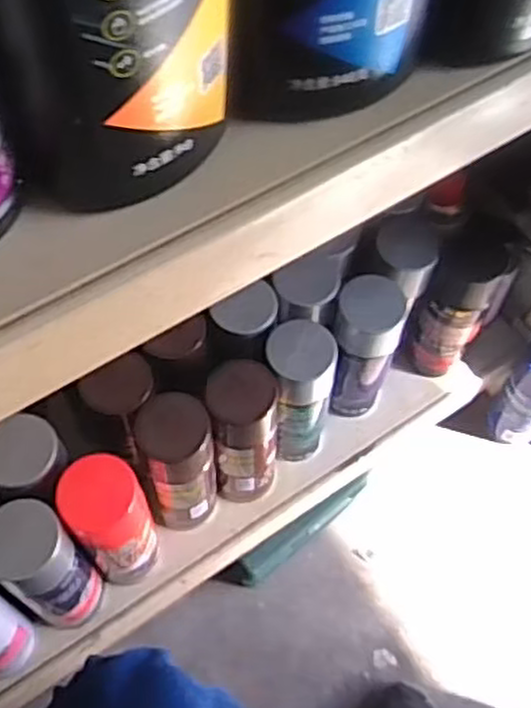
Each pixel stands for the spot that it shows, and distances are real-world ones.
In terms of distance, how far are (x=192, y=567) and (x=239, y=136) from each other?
0.548 metres

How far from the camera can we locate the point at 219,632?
0.932 metres

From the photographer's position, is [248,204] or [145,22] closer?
[145,22]

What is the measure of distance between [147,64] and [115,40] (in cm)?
1.9

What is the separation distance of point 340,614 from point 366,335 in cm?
38.4

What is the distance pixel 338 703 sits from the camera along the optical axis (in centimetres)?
88.6

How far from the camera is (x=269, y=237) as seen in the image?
33.6cm

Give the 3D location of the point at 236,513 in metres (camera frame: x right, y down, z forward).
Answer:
(-0.030, 0.163, 0.803)

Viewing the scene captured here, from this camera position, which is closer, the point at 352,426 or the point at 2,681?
the point at 2,681

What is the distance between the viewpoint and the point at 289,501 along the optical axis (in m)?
0.834

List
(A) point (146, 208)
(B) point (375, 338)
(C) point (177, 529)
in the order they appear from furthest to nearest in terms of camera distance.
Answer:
(C) point (177, 529)
(B) point (375, 338)
(A) point (146, 208)

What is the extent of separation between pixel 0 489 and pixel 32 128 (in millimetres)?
405

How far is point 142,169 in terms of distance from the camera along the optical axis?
301mm

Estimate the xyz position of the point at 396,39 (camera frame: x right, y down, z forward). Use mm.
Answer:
(56, -135, 321)

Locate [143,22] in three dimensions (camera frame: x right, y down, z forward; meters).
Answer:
(-0.040, -0.109, 0.245)

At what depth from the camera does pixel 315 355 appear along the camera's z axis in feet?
2.217

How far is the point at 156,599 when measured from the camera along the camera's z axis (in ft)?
2.522

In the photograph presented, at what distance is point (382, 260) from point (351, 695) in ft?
1.612

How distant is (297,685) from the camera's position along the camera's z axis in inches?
36.00

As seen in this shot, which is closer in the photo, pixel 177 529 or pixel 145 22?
pixel 145 22

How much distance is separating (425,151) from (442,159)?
18mm

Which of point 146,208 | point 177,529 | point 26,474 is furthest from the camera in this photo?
point 177,529

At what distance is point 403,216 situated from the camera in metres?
0.704
